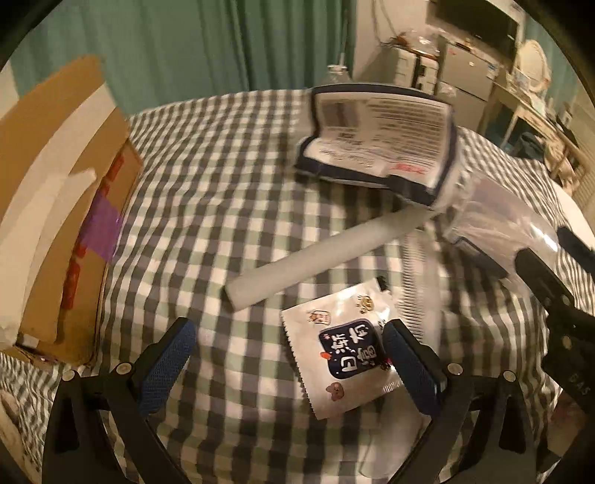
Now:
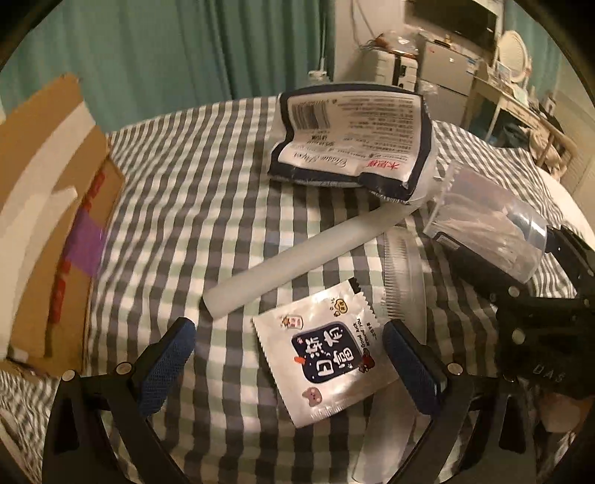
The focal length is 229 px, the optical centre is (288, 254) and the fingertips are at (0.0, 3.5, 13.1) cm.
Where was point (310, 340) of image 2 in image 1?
[337, 336]
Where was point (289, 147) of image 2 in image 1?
[315, 143]
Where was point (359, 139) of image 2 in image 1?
[387, 141]
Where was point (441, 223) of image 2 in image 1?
[460, 229]
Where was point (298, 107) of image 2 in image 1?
[327, 103]
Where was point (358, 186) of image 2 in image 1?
[384, 188]
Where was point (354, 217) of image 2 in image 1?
[378, 218]
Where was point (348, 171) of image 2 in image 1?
[375, 171]
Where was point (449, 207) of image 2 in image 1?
[468, 215]
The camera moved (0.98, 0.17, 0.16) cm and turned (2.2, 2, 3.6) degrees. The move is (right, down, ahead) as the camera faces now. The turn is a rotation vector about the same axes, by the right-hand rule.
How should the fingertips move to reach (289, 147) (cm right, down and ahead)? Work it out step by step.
Same point in image 1: (315, 143)
Lens distortion: too large to triangulate
Depth ≈ 15.8 cm
Right of the camera ≈ 0.1 cm
Down from the camera ≈ -8.0 cm
From the fingertips = (right, down, depth) - fingertips = (0.1, -8.0, 15.8) - (0.0, 3.5, 13.1) = (0.1, -11.5, 2.7) cm
Is that point where the fingertips would close? no
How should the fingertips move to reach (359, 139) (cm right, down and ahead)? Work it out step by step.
Same point in image 1: (387, 141)
Lens distortion: too large to triangulate
Depth ≈ 13.3 cm
Right of the camera ≈ 4.7 cm
Down from the camera ≈ -7.7 cm
From the fingertips = (right, down, depth) - fingertips = (4.7, -7.7, 13.3) - (0.0, 3.5, 13.1) = (4.7, -11.2, 0.2) cm
Is that point where the fingertips would close? no
